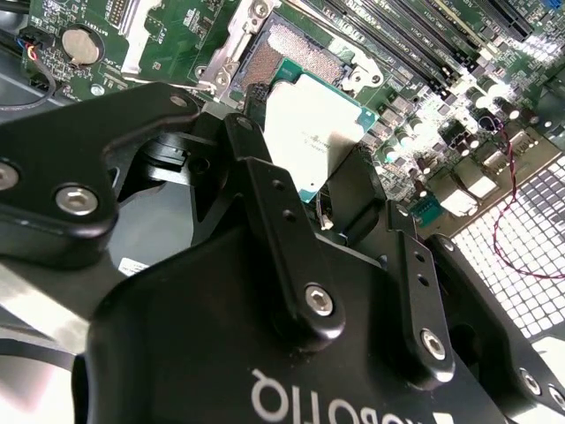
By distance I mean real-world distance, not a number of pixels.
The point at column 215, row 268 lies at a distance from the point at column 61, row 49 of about 0.212 metres.
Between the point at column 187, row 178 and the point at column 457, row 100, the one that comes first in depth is the point at column 187, row 178.
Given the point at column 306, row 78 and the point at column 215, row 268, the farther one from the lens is the point at column 306, row 78.
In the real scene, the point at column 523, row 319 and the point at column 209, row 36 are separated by 0.246 metres, point to point.
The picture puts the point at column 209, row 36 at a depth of 0.206 metres.
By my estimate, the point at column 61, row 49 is 0.209 metres from the camera.
